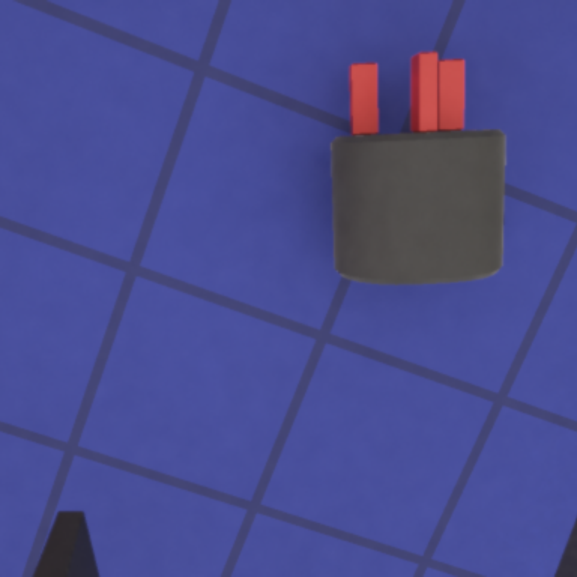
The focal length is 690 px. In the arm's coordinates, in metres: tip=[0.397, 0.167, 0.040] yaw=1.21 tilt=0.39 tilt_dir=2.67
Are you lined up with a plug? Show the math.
Plug: at (418, 185)
Spot straight below the gripper: (295, 396)
Gap right in the picture ≈ 0.024 m
Gap up in the picture ≈ 0.062 m
Picture right, in the arm's axes = (cos(yaw), sin(yaw)) = (cos(1.21), sin(1.21)) = (0.353, 0.936)
Picture up, in the arm's axes = (-sin(yaw), cos(yaw)) = (-0.936, 0.353)
Move = gap right × picture right + gap up × picture up = 0.024 × (0.353, 0.936) + 0.062 × (-0.936, 0.353) = (-0.050, 0.044) m
Target = tip + move = (0.397, 0.167) + (-0.050, 0.044) = (0.347, 0.211) m
Length of the move = √((-0.050)² + 0.044²) = 0.067 m
Lined up (within 0.02 m)? 0.067 ≥ 0.02, so no
